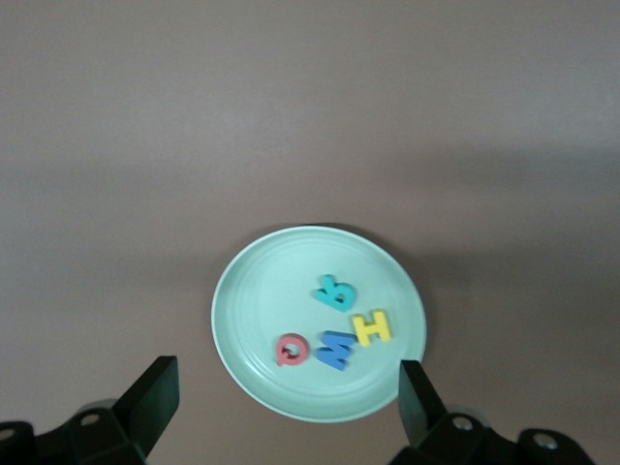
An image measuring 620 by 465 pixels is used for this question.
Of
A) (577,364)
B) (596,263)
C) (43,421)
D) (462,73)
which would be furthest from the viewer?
(43,421)

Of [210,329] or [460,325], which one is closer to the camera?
[460,325]

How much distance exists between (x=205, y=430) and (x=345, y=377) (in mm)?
180

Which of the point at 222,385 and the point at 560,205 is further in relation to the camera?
the point at 222,385

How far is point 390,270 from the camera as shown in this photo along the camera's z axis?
13.27 inches

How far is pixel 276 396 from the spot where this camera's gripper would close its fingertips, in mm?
241

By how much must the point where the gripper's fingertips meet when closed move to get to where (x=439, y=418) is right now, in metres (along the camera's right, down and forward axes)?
(0.048, -0.007, -0.052)

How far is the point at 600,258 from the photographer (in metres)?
0.33

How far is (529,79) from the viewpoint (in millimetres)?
301

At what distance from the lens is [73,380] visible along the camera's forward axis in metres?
0.43

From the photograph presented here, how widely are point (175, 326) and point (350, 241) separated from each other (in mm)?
210

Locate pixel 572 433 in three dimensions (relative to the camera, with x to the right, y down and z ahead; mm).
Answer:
(257, 195, 370)

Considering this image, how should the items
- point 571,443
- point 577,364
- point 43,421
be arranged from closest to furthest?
point 571,443
point 577,364
point 43,421

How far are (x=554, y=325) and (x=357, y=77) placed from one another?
288mm

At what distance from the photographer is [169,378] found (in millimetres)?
141

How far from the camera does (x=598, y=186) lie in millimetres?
313

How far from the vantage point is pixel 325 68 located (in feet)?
1.04

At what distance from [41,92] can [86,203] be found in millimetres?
111

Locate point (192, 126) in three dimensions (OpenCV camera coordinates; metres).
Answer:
(-0.111, -0.101, 0.344)

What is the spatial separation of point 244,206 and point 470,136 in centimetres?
21.0

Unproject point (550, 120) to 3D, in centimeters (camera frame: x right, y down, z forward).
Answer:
(19.5, -9.5, 30.6)

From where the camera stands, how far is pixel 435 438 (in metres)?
0.10

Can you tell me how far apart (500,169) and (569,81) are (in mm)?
83

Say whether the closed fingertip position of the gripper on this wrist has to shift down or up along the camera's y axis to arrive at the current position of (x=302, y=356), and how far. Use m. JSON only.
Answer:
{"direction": "down", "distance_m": 0.058}

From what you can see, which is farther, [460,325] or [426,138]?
[460,325]

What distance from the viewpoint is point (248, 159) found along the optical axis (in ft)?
1.13

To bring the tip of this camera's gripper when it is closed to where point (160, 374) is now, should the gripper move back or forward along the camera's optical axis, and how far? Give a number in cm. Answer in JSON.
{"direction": "back", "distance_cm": 3.1}
